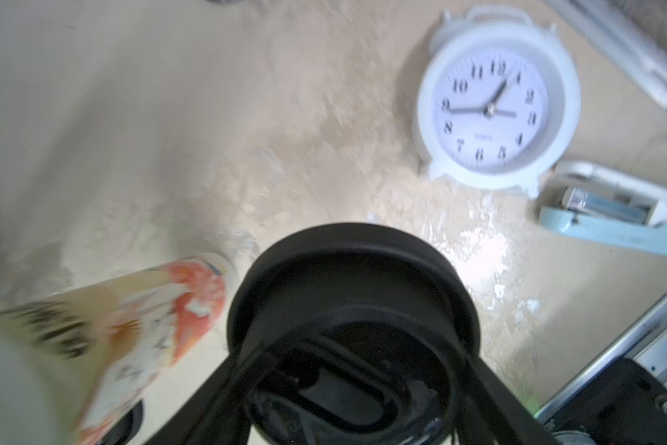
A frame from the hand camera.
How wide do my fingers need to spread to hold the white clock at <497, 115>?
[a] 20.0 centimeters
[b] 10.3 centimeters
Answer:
b
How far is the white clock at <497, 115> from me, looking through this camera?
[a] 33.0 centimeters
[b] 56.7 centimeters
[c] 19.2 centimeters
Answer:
c
